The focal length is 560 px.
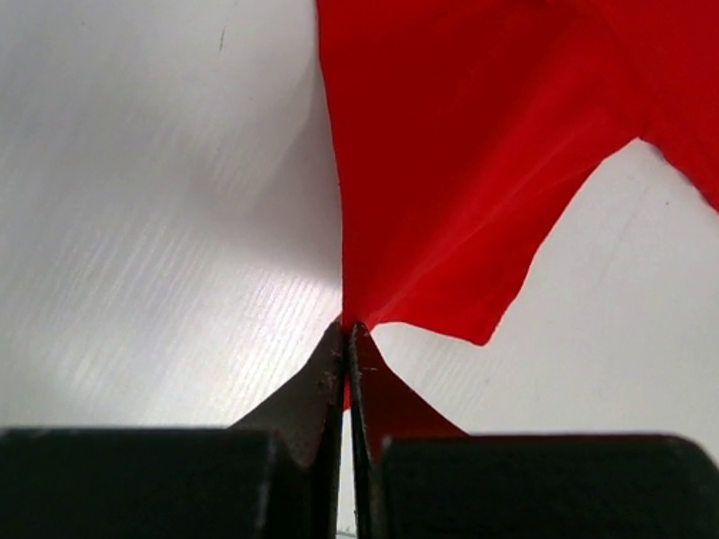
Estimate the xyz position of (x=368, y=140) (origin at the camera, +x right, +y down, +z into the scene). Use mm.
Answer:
(4, -52, 224)

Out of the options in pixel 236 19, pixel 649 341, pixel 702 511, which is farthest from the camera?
pixel 649 341

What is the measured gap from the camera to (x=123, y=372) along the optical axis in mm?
221

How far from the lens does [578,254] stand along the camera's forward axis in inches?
11.71

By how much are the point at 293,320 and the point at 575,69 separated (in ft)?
0.557

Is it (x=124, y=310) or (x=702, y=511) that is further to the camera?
(x=124, y=310)

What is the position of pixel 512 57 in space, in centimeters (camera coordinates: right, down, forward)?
(6.5, -8.9, 23.5)

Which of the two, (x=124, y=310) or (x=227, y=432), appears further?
(x=124, y=310)

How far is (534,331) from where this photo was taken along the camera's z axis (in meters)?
0.301

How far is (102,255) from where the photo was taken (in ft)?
0.676

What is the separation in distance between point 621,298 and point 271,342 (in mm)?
204

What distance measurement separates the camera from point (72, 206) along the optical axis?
0.647 ft

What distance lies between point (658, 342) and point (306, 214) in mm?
243

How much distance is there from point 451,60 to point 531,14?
4.5 centimetres

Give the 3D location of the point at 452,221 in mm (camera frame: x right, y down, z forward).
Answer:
(39, -20, 232)

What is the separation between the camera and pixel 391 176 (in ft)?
0.744

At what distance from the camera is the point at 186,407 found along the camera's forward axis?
0.773 ft

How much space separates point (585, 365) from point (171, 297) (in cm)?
23.4

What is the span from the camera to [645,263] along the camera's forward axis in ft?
1.047

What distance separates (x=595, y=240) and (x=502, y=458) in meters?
0.293

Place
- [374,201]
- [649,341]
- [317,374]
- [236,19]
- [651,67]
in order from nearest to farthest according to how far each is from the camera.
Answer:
1. [317,374]
2. [236,19]
3. [374,201]
4. [651,67]
5. [649,341]

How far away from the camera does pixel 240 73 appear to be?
0.679 feet

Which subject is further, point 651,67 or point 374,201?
point 651,67
